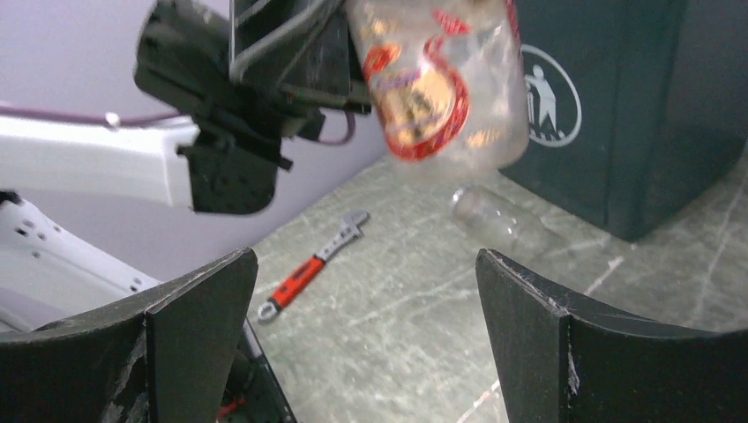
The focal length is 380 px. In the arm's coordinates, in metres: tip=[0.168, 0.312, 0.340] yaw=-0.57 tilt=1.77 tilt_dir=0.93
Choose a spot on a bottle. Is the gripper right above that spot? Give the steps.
Bottle: at (437, 89)
Going straight down, the gripper lands: below the picture
Offset right in the picture: about 0.043 m
Offset up in the picture: about 0.023 m
Picture right, in the arm's axes = (cos(yaw), sin(yaw)) = (cos(-0.57), sin(-0.57)) = (0.842, -0.540)
Picture up, in the arm's axes = (-sin(yaw), cos(yaw)) = (0.540, 0.842)
Move = offset right * picture right + offset up * picture up = 0.043 * (0.842, -0.540) + 0.023 * (0.540, 0.842) = (0.049, -0.004) m
Target = tip + move = (0.168, 0.312) + (0.049, -0.004) = (0.217, 0.308) m
Distance to move = sqrt(0.049^2 + (-0.004)^2) = 0.049 m
Lined up (within 0.02 m)? 0.049 >= 0.02, so no
